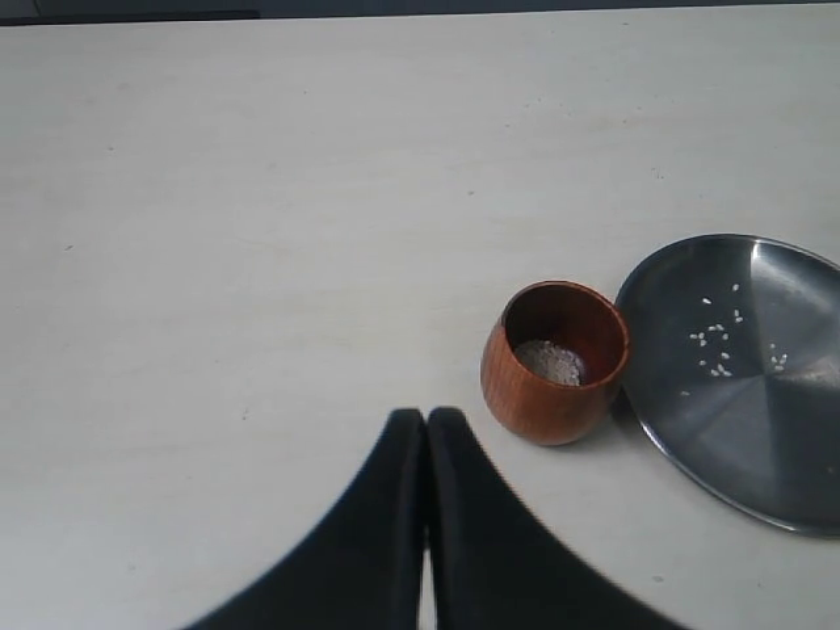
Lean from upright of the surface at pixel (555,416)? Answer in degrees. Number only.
5
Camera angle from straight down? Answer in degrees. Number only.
32
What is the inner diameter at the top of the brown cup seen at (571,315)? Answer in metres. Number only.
0.064
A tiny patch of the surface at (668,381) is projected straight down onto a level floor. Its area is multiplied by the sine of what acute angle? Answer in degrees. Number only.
79
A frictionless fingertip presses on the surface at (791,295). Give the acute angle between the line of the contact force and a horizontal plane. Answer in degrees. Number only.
72
